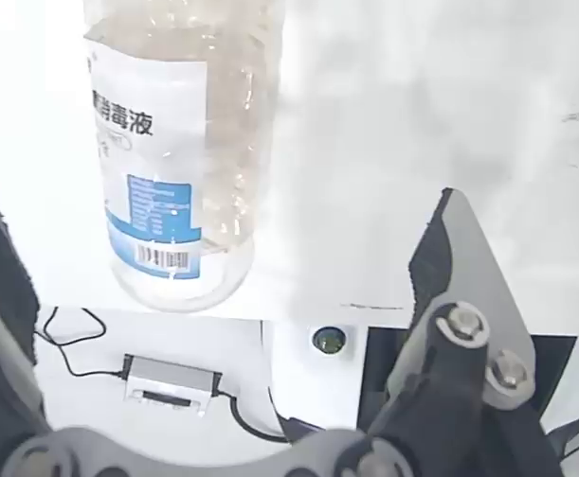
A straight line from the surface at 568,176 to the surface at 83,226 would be 251 mm long.
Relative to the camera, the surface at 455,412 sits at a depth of 82 mm.
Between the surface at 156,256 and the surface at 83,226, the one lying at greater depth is the surface at 83,226.
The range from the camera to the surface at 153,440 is 1518 mm.
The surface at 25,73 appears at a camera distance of 183 mm.
